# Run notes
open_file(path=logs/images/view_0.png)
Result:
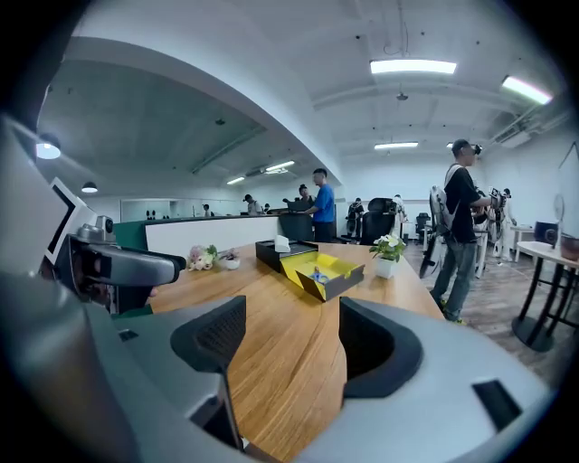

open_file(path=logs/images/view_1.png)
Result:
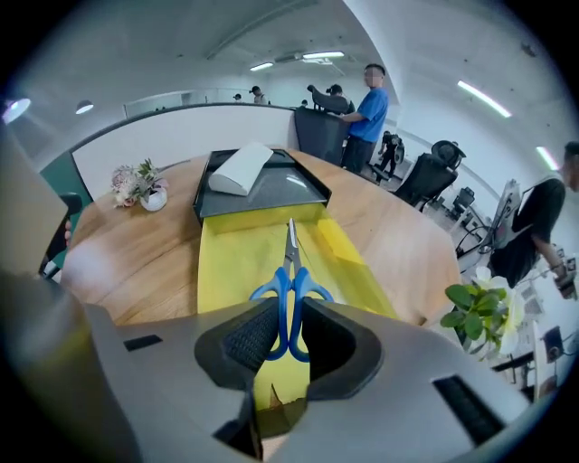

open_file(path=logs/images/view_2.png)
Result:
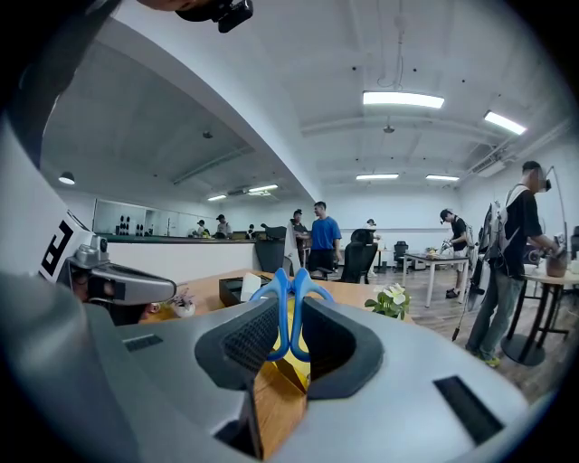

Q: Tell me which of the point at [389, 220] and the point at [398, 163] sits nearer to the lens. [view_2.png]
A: The point at [398, 163]
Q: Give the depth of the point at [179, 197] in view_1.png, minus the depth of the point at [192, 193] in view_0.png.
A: -4.74 m
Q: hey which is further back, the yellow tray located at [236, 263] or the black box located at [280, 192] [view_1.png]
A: The black box
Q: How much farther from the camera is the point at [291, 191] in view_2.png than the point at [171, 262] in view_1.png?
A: 5.16 m
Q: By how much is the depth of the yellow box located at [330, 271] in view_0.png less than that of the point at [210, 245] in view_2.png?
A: 0.29 m
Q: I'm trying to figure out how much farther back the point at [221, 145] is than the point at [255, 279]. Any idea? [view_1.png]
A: 0.37 m
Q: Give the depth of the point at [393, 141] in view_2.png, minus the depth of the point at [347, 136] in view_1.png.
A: 1.44 m
